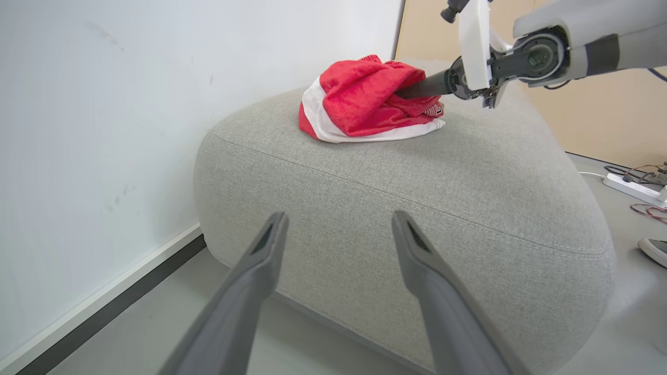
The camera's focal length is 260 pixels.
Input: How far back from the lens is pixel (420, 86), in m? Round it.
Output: 0.31 m
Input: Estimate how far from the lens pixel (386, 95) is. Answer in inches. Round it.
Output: 12 in
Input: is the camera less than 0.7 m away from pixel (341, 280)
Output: Yes
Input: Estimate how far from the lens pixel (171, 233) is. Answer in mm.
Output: 513 mm
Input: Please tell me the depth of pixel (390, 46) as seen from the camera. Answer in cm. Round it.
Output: 122 cm
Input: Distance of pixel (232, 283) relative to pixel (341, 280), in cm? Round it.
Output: 26 cm
